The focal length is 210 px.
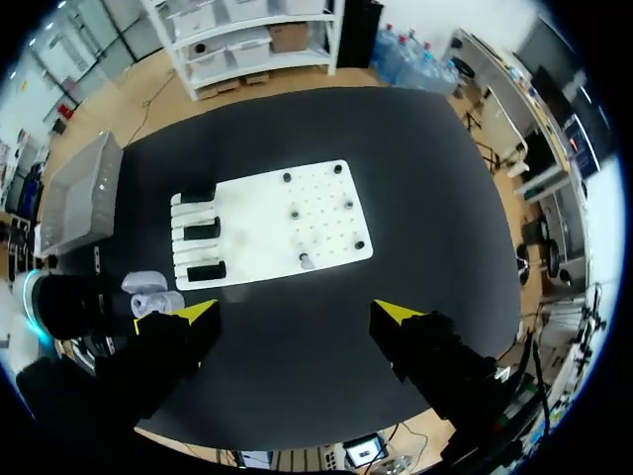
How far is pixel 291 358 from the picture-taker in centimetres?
25.8

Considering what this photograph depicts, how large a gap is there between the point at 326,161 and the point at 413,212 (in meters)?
0.164

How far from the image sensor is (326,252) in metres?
0.287

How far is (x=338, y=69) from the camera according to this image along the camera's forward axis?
1.369 metres

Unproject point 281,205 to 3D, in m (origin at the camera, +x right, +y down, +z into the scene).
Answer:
(-0.032, -0.037, 0.300)

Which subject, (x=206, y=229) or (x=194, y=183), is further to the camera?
(x=194, y=183)

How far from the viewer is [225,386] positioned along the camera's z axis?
0.241m

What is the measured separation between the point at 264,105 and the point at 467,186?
0.440m

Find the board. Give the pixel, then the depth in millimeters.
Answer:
(326, 204), 301 millimeters

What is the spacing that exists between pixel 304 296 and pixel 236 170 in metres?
0.219

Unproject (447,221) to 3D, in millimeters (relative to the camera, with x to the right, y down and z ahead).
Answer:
(254, -17, 306)

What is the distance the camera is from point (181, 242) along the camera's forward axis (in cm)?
28.3

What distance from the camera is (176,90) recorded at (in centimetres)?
132.3

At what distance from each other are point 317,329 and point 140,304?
22.3 centimetres

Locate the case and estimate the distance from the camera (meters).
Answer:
(153, 294), 0.138 meters

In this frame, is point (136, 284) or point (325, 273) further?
point (325, 273)

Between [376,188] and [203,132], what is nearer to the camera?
[376,188]

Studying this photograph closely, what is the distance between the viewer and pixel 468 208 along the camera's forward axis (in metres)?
0.314

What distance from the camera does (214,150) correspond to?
12.83 inches
